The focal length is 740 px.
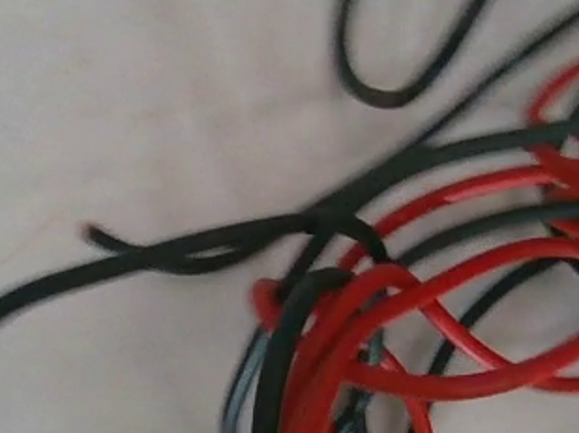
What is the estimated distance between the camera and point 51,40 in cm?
14.4

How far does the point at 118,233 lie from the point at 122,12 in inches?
1.73

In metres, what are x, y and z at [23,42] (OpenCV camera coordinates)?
(-0.052, -0.034, 0.144)

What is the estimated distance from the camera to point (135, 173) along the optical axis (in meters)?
0.141

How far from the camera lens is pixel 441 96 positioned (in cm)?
15.0

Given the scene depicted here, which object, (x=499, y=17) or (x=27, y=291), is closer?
(x=27, y=291)

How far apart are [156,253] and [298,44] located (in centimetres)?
5.0

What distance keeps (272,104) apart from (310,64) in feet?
0.036

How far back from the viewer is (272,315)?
122 millimetres

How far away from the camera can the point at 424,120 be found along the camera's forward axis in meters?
0.149

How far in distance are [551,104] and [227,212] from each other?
6.8cm

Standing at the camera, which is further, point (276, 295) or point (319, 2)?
point (319, 2)

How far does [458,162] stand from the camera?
14.3cm

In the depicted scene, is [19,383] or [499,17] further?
[499,17]

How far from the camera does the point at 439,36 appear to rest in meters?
0.152

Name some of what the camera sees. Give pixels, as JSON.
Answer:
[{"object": "black wire", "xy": [268, 402]}]

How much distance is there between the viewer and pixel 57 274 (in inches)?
5.33

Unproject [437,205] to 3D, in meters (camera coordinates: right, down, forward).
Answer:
(0.026, -0.002, 0.135)
